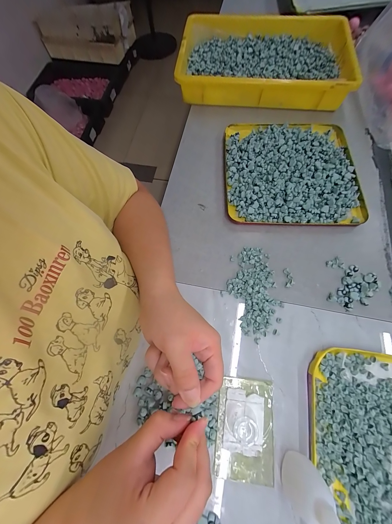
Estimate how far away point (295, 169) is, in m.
0.384
